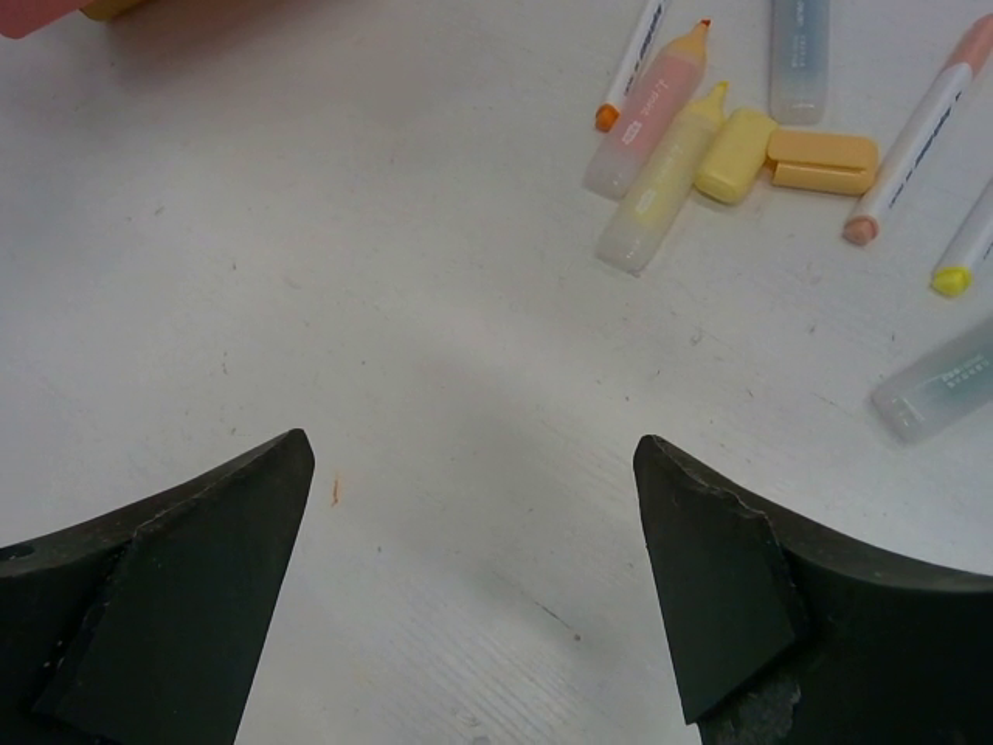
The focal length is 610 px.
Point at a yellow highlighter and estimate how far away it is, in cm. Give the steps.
Position in the image: (629, 244)
Opposite edges: (649, 163), (691, 187)
Size in the image = √((691 − 649)² + (187 − 163)²) = 48 px
Actual size ≈ 2.2 cm
Distance = focal length × actual size ÷ size in the image = 610 × 2.2 ÷ 48 = 28.0 cm
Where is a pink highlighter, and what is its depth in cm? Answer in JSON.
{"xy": [667, 86], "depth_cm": 28.3}
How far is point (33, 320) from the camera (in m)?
0.337
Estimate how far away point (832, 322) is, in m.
0.251
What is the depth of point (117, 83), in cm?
37.8
